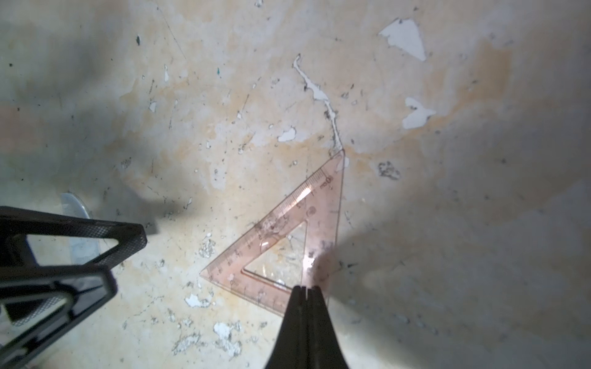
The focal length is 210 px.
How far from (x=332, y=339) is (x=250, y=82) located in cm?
11.6

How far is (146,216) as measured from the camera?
16.0cm

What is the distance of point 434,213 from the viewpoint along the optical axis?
85mm

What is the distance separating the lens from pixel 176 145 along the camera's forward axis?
0.464ft

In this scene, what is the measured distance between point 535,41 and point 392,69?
0.148 ft

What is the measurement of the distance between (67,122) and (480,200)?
324 mm

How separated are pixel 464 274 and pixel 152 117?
0.201 m

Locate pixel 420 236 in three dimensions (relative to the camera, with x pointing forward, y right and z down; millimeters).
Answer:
(88, 49, 22)

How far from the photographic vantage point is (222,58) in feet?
0.397

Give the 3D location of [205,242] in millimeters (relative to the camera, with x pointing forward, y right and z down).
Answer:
(137, -66, 39)

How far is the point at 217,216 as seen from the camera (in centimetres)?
13.1

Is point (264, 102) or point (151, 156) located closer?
point (264, 102)

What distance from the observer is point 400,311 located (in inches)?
3.68

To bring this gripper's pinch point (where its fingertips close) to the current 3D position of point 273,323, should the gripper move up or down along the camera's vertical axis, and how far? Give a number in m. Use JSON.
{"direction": "down", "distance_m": 0.028}

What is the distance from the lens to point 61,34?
0.192m

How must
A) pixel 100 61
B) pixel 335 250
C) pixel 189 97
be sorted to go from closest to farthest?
pixel 335 250, pixel 189 97, pixel 100 61

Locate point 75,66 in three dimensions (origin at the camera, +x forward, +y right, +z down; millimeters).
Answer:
(185, -206, -95)

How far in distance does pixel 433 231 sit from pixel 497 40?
70 millimetres

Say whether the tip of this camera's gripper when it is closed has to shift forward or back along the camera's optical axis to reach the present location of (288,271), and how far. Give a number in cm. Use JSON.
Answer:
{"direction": "forward", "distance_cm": 1.9}

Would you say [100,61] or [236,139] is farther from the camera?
[100,61]

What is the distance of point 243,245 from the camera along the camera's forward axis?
12.4cm

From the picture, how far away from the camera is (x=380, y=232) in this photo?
94 mm

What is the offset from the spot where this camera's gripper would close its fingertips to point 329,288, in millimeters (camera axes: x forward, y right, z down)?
(10, 12, 1)

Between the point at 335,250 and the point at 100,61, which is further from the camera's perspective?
the point at 100,61

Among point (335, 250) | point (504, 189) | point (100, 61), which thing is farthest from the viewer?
point (100, 61)

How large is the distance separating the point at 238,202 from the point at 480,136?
118 mm

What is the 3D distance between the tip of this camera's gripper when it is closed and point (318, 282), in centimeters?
1.4
